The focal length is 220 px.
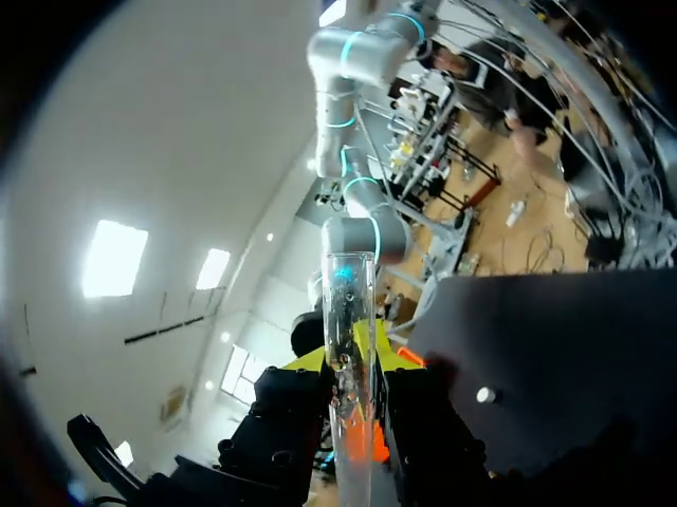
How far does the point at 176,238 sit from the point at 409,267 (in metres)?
3.252

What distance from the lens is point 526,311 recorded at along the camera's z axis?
0.287 meters

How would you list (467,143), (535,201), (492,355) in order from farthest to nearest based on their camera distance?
1. (467,143)
2. (535,201)
3. (492,355)

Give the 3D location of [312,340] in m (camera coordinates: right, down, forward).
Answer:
(-0.049, 0.101, 0.284)

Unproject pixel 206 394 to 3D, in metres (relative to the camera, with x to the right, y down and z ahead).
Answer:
(-3.397, 3.096, 3.876)

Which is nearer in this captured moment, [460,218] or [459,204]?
[460,218]

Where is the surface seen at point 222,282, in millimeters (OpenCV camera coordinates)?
(-2140, 304, 3356)

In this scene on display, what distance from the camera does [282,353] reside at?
4995 millimetres

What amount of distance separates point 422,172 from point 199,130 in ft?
7.183

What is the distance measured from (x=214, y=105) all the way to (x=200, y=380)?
4.635 meters

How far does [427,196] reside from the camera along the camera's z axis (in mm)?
4498

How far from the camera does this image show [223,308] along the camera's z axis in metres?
3.557

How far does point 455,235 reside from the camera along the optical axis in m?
2.159

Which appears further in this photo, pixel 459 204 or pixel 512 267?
pixel 459 204

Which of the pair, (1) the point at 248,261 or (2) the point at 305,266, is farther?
(2) the point at 305,266

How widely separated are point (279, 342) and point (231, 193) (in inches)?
148.71

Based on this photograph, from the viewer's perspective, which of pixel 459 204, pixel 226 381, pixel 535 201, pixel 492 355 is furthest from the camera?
pixel 226 381

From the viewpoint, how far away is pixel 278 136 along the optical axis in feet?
9.231

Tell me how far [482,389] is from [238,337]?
5.768m

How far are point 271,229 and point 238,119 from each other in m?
2.625

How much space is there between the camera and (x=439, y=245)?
2436mm

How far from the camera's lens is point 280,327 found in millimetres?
5051

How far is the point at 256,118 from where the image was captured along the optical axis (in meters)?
2.078
